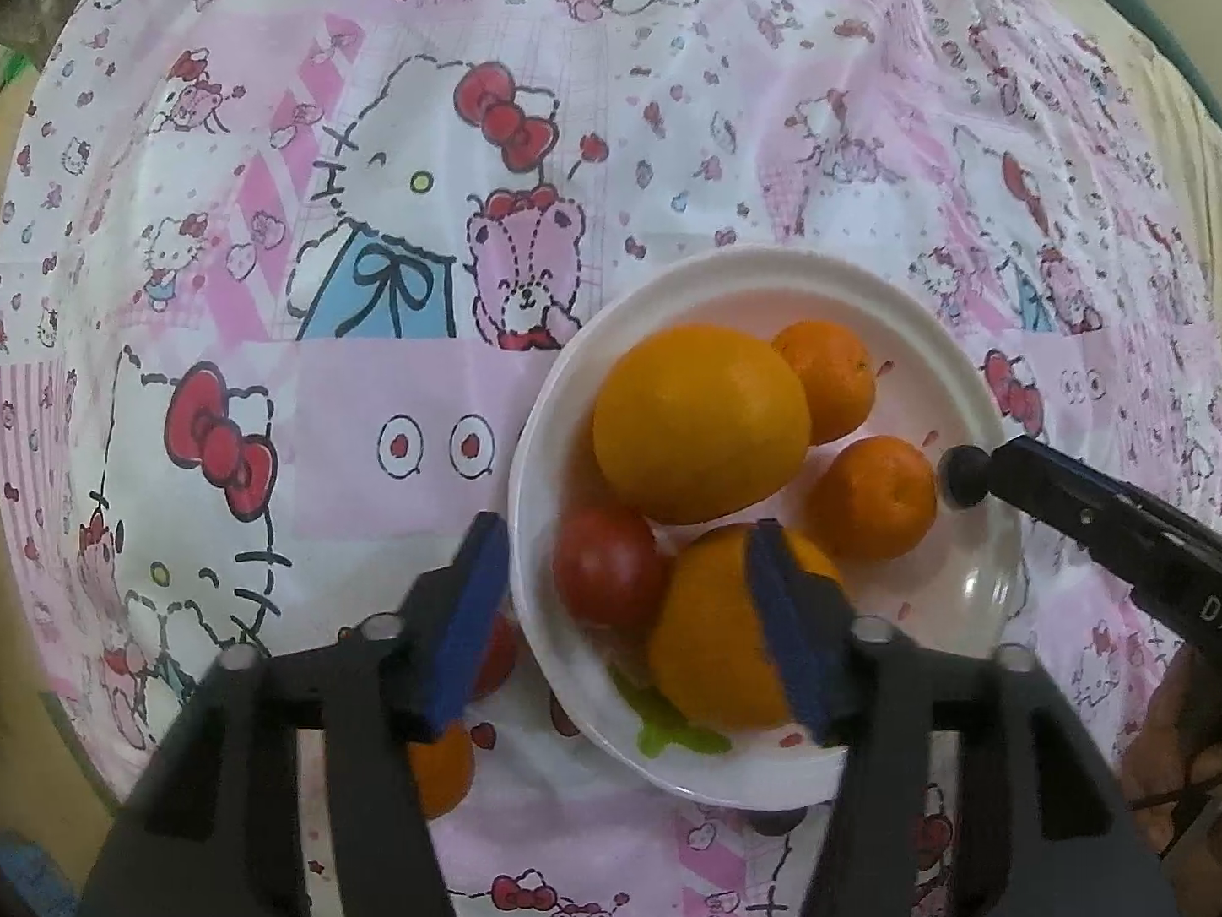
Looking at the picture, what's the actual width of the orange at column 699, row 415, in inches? ~2.3 inches
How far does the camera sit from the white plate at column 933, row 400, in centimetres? ~19.1 centimetres
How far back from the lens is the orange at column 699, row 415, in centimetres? ~12.7 centimetres
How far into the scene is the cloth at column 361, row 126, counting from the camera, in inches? ~6.5 inches
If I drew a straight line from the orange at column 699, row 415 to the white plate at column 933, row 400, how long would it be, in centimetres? ~12.8 centimetres
